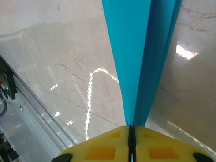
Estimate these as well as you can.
Measured at the fingertips, my distance to the folded layers at 131,29 is fifty-five millimetres.
